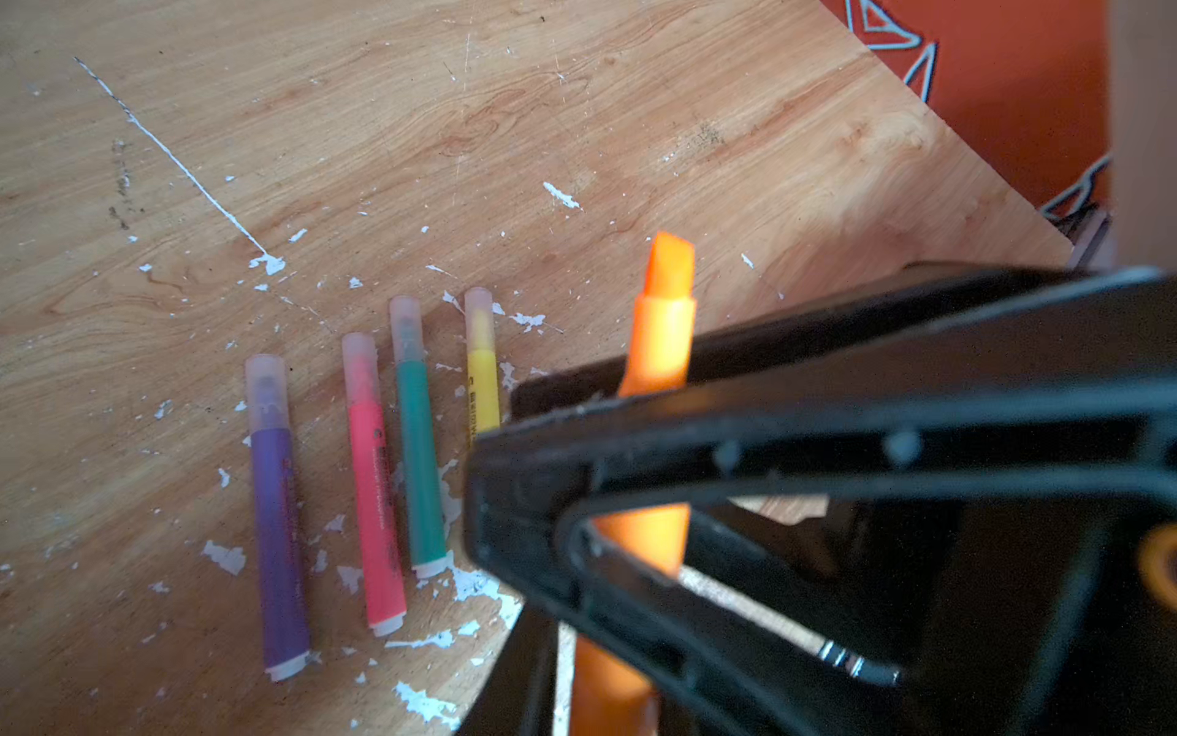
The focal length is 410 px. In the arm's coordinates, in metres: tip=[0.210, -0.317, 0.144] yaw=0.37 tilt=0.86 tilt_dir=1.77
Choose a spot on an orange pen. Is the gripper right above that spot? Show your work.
Orange pen: at (615, 698)
Where the gripper would land: (544, 558)
Offset right in the picture ≈ -0.003 m
Offset up in the picture ≈ -0.011 m
Picture right, in the arm's axes = (cos(yaw), sin(yaw)) = (cos(0.37), sin(0.37)) = (0.932, 0.362)
Picture up, in the arm's axes = (-sin(yaw), cos(yaw)) = (-0.362, 0.932)
Move = offset right * picture right + offset up * picture up = -0.003 * (0.932, 0.362) + (-0.011) * (-0.362, 0.932) = (0.001, -0.011) m
Goal = tip + move = (0.210, -0.317) + (0.001, -0.011) = (0.211, -0.328) m
Distance to move = sqrt(0.001^2 + (-0.011)^2) = 0.011 m
Lined up (within 0.02 m)? 0.011 < 0.02, so yes
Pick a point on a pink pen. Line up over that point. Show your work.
Pink pen: at (365, 415)
Where the gripper would land: (544, 558)
Offset right in the picture ≈ -0.093 m
Offset up in the picture ≈ 0.063 m
Picture right, in the arm's axes = (cos(yaw), sin(yaw)) = (cos(0.37), sin(0.37)) = (0.932, 0.362)
Picture up, in the arm's axes = (-sin(yaw), cos(yaw)) = (-0.362, 0.932)
Move = offset right * picture right + offset up * picture up = -0.093 * (0.932, 0.362) + 0.063 * (-0.362, 0.932) = (-0.109, 0.025) m
Goal = tip + move = (0.210, -0.317) + (-0.109, 0.025) = (0.101, -0.292) m
Distance to move = sqrt((-0.109)^2 + 0.025^2) = 0.112 m
Already lined up (within 0.02 m)? 0.112 >= 0.02, so no
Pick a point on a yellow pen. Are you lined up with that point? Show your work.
Yellow pen: at (480, 308)
Where the gripper would land: (544, 558)
Offset right in the picture ≈ -0.043 m
Offset up in the picture ≈ 0.123 m
Picture right, in the arm's axes = (cos(yaw), sin(yaw)) = (cos(0.37), sin(0.37)) = (0.932, 0.362)
Picture up, in the arm's axes = (-sin(yaw), cos(yaw)) = (-0.362, 0.932)
Move = offset right * picture right + offset up * picture up = -0.043 * (0.932, 0.362) + 0.123 * (-0.362, 0.932) = (-0.085, 0.099) m
Goal = tip + move = (0.210, -0.317) + (-0.085, 0.099) = (0.125, -0.218) m
Distance to move = sqrt((-0.085)^2 + 0.099^2) = 0.130 m
Lined up (within 0.02 m)? 0.130 >= 0.02, so no
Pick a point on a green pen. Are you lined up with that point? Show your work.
Green pen: at (423, 492)
Where the gripper would land: (544, 558)
Offset right in the picture ≈ -0.062 m
Offset up in the picture ≈ 0.029 m
Picture right, in the arm's axes = (cos(yaw), sin(yaw)) = (cos(0.37), sin(0.37)) = (0.932, 0.362)
Picture up, in the arm's axes = (-sin(yaw), cos(yaw)) = (-0.362, 0.932)
Move = offset right * picture right + offset up * picture up = -0.062 * (0.932, 0.362) + 0.029 * (-0.362, 0.932) = (-0.068, 0.005) m
Goal = tip + move = (0.210, -0.317) + (-0.068, 0.005) = (0.142, -0.312) m
Distance to move = sqrt((-0.068)^2 + 0.005^2) = 0.068 m
Lined up (within 0.02 m)? 0.068 >= 0.02, so no
